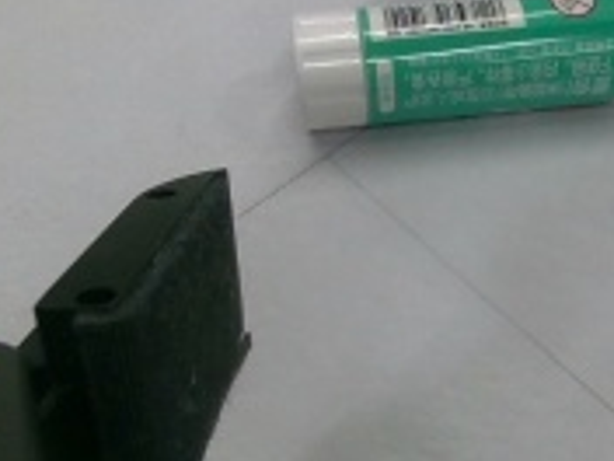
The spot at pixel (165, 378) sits 85 mm from the camera.
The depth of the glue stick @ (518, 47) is 158 mm.
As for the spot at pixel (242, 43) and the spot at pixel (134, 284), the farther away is the spot at pixel (242, 43).
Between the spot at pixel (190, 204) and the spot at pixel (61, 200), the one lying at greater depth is the spot at pixel (61, 200).
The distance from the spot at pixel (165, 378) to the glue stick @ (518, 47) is 109 mm.
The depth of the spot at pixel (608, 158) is 166 mm.
